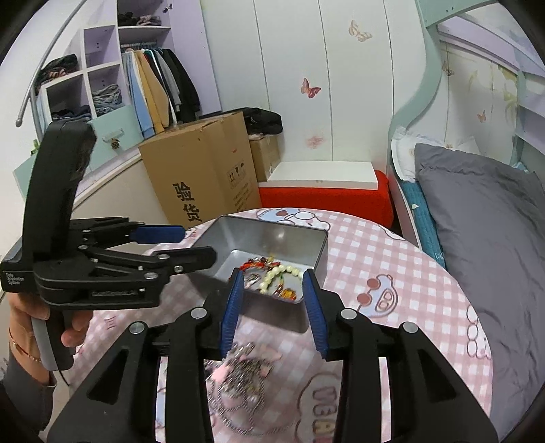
Q: Distance of the surface at x=390, y=134 from the lens, in centimetres?
A: 106.8 cm
Q: The surface at x=365, y=124 — depth, in centimetres?
A: 110.9 cm
Q: Please give distance of the surface at x=363, y=124 from the surface at x=365, y=124. (Unit: centimetres)
A: 1.1 cm
Q: the surface at x=376, y=191 vs the surface at x=207, y=177, which is further away
A: the surface at x=376, y=191
Q: Find the real distance, not the image one, between the surface at x=424, y=149 and the surface at x=157, y=142. (Unit: centimetres)
A: 129.3 cm
Q: Check whether the distance from the camera to the surface at x=157, y=142 exceeds 40 cm. Answer yes or no.
A: yes
